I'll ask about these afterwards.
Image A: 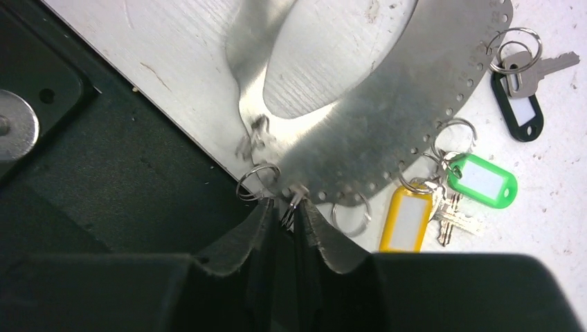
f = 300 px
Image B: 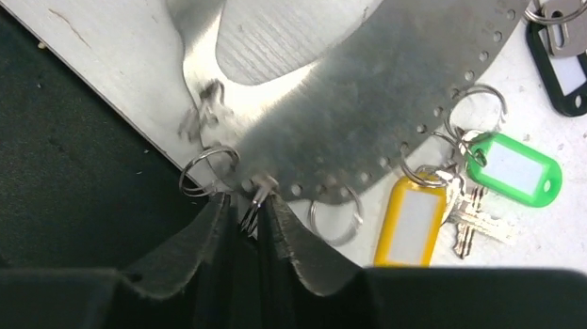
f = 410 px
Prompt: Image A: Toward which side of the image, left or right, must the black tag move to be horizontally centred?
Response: left

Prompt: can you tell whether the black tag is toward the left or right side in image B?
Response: right

